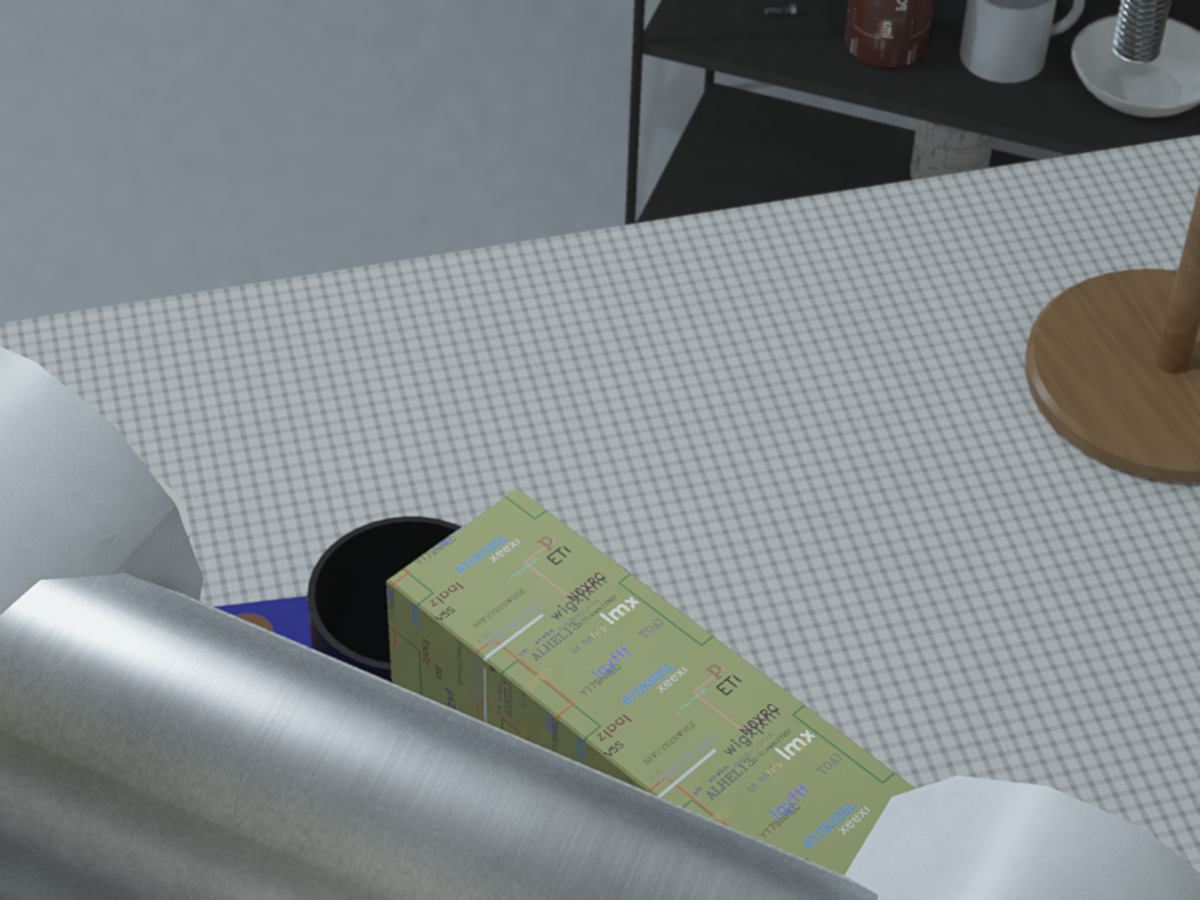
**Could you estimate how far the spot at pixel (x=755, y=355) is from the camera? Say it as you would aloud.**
one hundred thirty-four centimetres

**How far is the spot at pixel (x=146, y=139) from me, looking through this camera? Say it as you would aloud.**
two hundred seventy-three centimetres

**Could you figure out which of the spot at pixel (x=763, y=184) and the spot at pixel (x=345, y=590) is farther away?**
the spot at pixel (x=763, y=184)

